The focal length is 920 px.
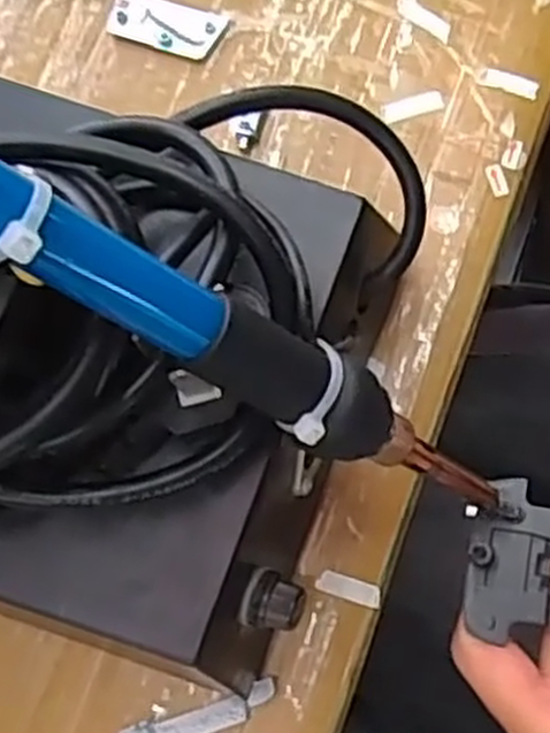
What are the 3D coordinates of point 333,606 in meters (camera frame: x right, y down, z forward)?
(0.017, 0.069, 0.258)

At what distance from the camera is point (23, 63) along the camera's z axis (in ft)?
1.030

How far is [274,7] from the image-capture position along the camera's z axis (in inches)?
12.05

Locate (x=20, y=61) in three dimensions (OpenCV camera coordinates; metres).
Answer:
(-0.080, -0.097, 0.314)

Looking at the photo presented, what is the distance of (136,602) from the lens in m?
0.215

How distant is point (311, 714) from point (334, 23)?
0.700ft

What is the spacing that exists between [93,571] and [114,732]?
6.4cm

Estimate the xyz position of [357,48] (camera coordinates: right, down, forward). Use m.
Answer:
(0.028, -0.102, 0.299)

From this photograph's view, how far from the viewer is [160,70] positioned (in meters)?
0.305

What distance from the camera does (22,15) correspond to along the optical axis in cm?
31.9

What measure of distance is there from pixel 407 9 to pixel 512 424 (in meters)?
0.229

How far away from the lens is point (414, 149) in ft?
0.945

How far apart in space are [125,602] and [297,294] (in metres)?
0.081

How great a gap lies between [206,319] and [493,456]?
0.322 metres

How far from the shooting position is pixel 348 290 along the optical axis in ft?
0.818

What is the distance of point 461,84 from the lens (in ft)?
0.958

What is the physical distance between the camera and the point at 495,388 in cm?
46.1
